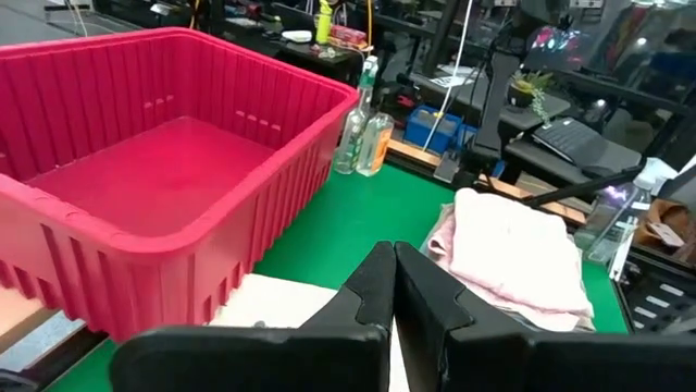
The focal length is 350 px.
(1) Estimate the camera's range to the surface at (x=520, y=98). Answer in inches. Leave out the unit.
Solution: 47.8
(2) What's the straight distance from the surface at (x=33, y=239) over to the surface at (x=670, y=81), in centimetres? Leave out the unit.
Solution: 429.4
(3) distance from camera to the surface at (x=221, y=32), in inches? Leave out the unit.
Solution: 87.5
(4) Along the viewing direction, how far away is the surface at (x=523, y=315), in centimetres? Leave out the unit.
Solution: 52.2
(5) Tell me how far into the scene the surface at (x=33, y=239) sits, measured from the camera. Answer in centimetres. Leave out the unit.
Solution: 33.1
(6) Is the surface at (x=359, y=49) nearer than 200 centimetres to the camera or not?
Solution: No
